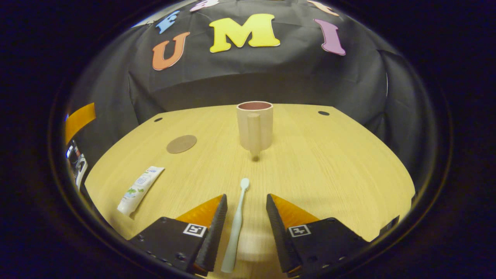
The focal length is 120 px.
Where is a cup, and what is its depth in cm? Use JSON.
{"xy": [255, 111], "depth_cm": 20.8}
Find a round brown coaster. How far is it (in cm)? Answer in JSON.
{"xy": [185, 142], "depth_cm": 31.5}
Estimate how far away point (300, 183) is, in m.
0.176
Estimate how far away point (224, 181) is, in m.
0.192
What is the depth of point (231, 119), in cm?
42.8
